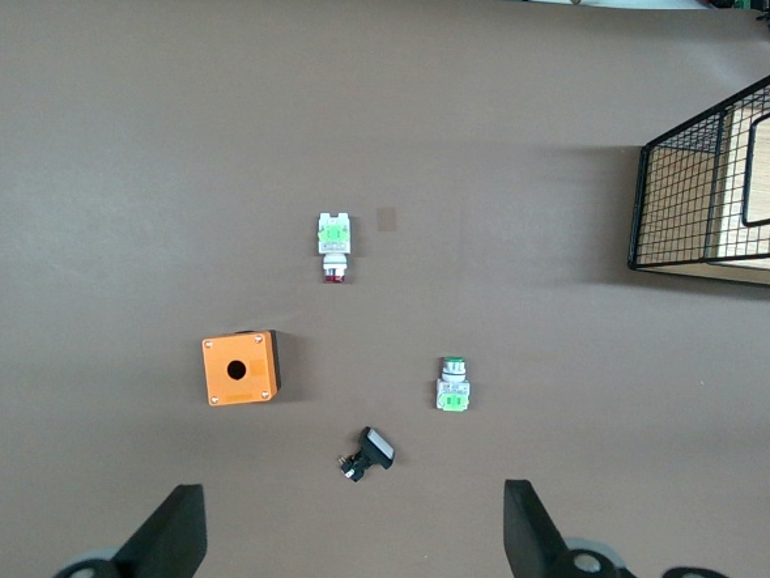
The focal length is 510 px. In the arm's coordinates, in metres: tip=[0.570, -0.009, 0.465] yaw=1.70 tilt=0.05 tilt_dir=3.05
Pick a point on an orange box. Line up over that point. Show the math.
Orange box: pixel (242, 361)
Where the gripper would land: (378, 337)
Gap right in the picture ≈ -0.153 m
Gap up in the picture ≈ -0.017 m
Picture right, in the arm's axes = (cos(yaw), sin(yaw)) = (cos(1.70), sin(1.70)) = (-0.129, 0.992)
Picture up, in the arm's axes = (-sin(yaw), cos(yaw)) = (-0.992, -0.129)
Move = gap right · picture right + gap up · picture up = -0.153 · (-0.129, 0.992) + (-0.017) · (-0.992, -0.129) = (0.037, -0.150) m
Goal = tip + move = (0.570, -0.009) + (0.037, -0.150) = (0.607, -0.159) m
Distance to move = √(0.037² + (-0.150)²) = 0.154 m
Lined up already (within 0.02 m)? 0.154 ≥ 0.02, so no
